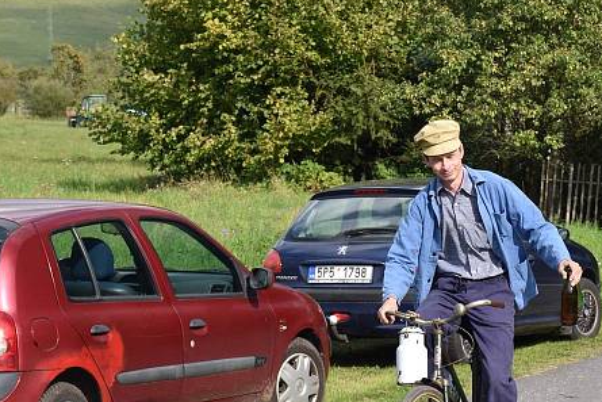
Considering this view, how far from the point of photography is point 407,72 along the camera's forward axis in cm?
3034

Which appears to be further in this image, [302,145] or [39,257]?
[302,145]

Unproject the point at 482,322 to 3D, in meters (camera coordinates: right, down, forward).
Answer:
(0.84, 0.56, 6.71)

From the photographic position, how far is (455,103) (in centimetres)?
2752

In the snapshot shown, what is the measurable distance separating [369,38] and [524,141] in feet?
14.2

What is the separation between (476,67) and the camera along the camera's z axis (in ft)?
89.3

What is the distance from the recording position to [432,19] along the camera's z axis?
91.2 ft

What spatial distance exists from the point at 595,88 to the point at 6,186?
41.7ft

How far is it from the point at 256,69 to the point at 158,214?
20.7 m

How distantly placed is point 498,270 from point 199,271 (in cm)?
302

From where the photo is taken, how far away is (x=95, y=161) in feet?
161

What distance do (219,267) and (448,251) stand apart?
9.35 feet

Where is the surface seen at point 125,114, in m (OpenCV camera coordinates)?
(-3.78, -1.86, 31.50)

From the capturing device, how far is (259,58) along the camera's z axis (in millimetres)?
29265

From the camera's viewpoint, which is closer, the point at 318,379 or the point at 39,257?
the point at 39,257

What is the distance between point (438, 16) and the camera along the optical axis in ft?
90.1

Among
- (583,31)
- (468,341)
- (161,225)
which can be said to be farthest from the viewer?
(583,31)

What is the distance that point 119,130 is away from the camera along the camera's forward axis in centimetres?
3152

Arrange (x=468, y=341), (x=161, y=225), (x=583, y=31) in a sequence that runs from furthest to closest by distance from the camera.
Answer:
(x=583, y=31), (x=161, y=225), (x=468, y=341)

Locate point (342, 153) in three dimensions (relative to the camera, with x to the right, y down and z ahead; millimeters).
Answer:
(888, -1002, 30895)

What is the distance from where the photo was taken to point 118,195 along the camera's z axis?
93.8 ft

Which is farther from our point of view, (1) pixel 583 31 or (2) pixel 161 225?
(1) pixel 583 31

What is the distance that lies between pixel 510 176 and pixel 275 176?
4.72 m
